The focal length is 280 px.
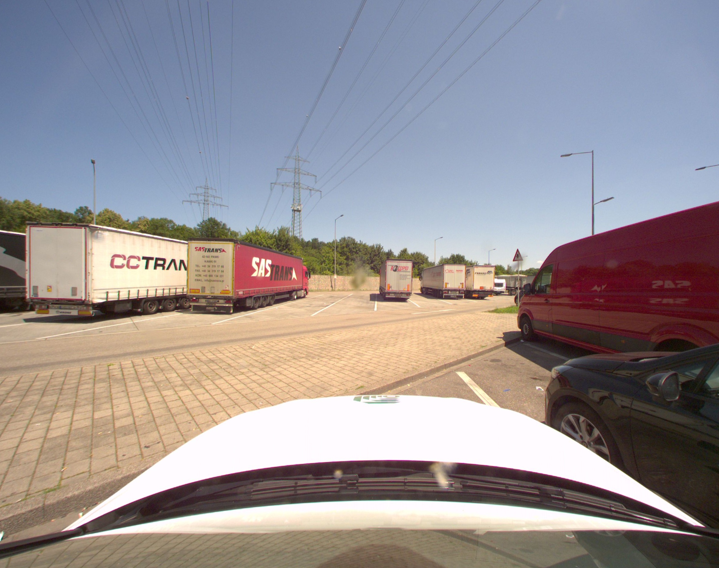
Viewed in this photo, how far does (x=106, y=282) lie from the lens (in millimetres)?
12688

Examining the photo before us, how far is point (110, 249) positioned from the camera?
42.1 ft

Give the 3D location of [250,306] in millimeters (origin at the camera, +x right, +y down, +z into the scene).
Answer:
(-6628, 1359, 17742)

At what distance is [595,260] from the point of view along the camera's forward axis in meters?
5.15

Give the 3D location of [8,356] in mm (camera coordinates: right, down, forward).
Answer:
(-7933, 1621, 6811)

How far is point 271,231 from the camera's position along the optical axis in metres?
45.9

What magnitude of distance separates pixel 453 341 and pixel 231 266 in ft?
39.9

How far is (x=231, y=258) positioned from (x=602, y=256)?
1509 cm

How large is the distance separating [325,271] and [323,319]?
38160 millimetres

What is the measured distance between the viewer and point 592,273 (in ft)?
16.9

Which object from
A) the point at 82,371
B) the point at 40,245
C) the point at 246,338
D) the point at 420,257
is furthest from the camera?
the point at 420,257

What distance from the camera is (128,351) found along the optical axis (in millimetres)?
7026

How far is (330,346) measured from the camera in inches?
266

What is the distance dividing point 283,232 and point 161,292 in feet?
103

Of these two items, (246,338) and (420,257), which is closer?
(246,338)

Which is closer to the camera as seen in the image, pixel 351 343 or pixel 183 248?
pixel 351 343

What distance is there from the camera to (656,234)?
12.8ft

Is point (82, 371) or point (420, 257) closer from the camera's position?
point (82, 371)

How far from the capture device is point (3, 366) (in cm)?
579

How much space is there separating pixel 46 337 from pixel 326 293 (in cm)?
3159

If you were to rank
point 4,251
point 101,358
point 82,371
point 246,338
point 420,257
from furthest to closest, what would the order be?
point 420,257, point 4,251, point 246,338, point 101,358, point 82,371

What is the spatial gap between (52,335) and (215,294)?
6.30m

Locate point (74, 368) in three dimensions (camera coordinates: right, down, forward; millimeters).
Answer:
(-4822, 1417, 5033)
